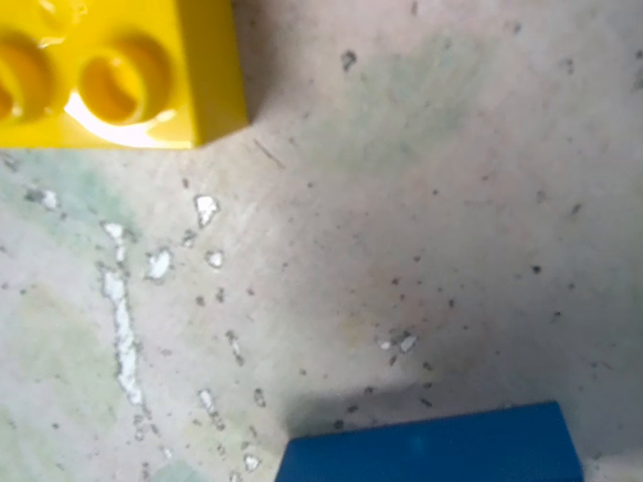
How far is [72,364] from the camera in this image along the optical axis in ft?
0.37

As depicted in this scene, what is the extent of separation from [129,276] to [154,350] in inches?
0.67

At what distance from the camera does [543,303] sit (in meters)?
0.08

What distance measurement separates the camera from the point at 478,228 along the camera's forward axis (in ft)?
0.27

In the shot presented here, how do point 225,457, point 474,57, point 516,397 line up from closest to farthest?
point 474,57, point 516,397, point 225,457

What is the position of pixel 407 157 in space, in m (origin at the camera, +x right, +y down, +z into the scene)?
(0.016, -0.014, 0.079)

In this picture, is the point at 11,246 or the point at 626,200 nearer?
the point at 626,200

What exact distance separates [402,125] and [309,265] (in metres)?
0.03

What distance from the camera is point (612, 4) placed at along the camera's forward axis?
0.06m

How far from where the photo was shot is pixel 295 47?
0.253 ft

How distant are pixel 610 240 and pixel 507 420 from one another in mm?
42

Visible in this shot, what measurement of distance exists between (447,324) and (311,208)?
3.5cm

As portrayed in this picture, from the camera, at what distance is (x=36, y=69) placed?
6.5 cm

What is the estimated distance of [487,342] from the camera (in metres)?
0.09

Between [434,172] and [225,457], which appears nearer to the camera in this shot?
[434,172]

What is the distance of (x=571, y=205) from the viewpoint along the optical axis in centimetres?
7.5

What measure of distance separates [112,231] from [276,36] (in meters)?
0.05

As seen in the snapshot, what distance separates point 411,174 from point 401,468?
0.183ft

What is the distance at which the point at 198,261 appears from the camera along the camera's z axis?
9.6 cm

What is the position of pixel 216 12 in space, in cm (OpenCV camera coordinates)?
(-1.5, -3.2, 7.1)

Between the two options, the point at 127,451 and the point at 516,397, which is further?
the point at 127,451

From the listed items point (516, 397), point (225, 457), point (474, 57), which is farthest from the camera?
point (225, 457)

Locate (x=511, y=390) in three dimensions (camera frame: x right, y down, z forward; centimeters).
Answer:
(4.2, 3.1, 9.1)
